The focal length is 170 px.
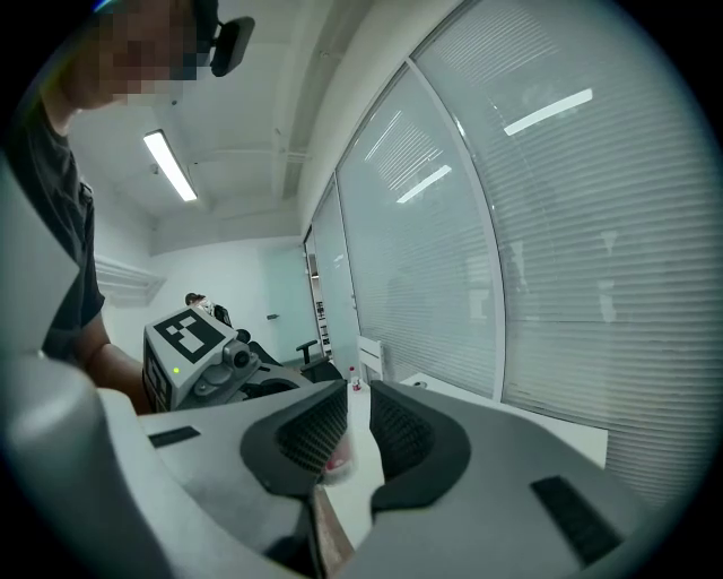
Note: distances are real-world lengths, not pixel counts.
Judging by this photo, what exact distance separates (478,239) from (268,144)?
280.2 cm

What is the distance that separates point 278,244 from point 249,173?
1.31m

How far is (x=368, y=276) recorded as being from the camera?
1135 millimetres

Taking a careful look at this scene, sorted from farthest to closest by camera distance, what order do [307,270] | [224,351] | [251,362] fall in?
[307,270]
[251,362]
[224,351]

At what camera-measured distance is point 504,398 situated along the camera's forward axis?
43.2cm

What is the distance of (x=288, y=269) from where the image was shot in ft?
9.42

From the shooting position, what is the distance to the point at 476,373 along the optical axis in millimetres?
537

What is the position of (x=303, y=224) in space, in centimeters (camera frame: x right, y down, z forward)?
(-102.2, -118.4, 275.5)

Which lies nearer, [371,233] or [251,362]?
[251,362]

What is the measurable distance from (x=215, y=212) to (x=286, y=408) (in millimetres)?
3790

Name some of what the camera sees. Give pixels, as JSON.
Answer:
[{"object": "thin clear lid", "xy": [340, 444]}]

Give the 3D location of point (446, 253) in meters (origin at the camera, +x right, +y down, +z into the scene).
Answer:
(0.321, -0.149, 0.605)

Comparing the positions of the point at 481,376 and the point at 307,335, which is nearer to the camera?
the point at 481,376

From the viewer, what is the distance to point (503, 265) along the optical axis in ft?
1.42

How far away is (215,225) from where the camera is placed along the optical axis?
7.692ft

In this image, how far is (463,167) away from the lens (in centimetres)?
46.2

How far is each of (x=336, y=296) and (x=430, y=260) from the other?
1.23m

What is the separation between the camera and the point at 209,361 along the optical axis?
0.378ft
